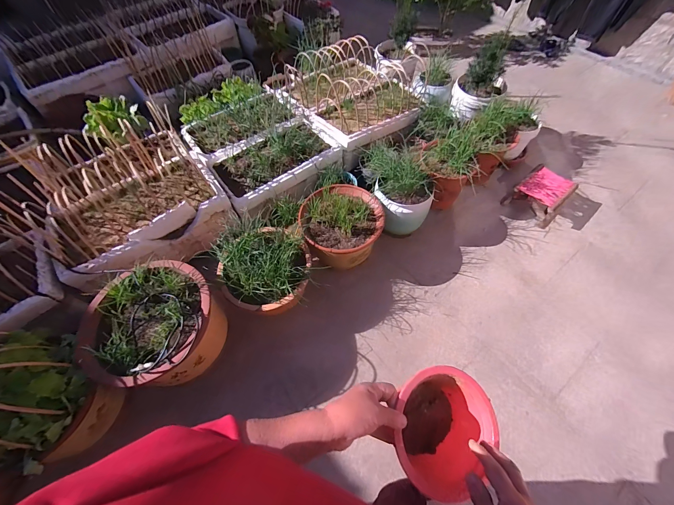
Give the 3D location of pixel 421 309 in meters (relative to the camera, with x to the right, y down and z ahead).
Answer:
(0.411, 0.277, 1.391)

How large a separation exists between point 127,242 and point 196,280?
0.405 metres

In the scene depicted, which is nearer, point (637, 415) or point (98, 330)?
point (98, 330)

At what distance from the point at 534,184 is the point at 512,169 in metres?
0.224

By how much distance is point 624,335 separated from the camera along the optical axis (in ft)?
4.407

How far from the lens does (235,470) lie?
0.689 ft

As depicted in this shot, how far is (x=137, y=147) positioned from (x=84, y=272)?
2.146ft

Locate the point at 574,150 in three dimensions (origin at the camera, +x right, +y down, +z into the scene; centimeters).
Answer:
(165.7, -71.4, 199.7)

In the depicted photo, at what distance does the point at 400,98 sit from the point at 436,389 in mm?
1749

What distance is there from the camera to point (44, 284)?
1113 millimetres

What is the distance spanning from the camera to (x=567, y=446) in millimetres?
1112

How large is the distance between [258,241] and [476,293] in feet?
3.536

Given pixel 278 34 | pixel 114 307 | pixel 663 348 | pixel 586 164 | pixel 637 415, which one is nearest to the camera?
pixel 114 307

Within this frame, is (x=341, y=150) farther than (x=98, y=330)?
Yes

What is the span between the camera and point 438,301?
55.46 inches

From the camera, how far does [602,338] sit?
1.337 metres

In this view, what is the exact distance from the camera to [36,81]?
1.767 m

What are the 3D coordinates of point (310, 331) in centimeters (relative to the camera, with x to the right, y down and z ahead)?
(-12.2, 35.8, 129.9)

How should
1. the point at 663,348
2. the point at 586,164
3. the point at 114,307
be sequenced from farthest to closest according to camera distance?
the point at 586,164
the point at 663,348
the point at 114,307

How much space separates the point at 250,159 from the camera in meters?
1.571

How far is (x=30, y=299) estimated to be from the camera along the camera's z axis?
106.9cm

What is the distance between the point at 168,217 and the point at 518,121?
1.988 meters
